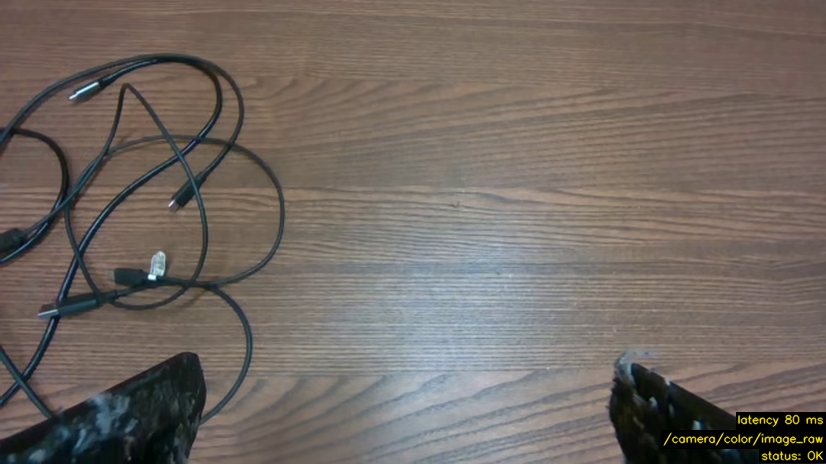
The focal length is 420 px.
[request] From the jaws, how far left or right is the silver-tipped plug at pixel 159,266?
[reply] Left: 0.200m.
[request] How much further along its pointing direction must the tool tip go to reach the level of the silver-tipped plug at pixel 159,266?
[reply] 0.211m.
